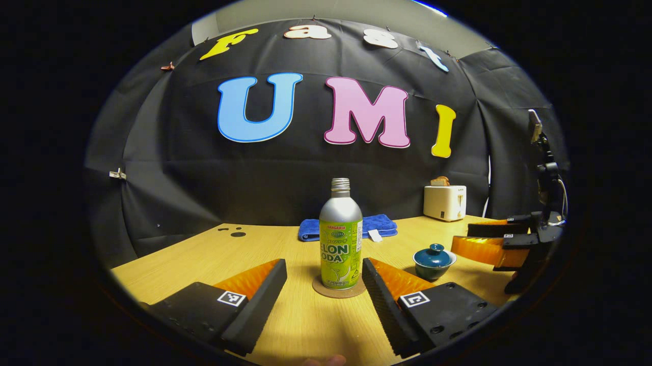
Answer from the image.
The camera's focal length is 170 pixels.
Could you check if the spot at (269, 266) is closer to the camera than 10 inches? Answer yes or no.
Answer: Yes
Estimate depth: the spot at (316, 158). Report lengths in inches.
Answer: Close to 22 inches.
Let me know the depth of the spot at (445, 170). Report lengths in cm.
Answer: Maybe 68 centimeters.
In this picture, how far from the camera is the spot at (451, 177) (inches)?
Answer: About 27 inches.
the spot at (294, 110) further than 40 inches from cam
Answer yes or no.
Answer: No
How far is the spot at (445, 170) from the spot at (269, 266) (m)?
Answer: My estimate is 0.89 meters.
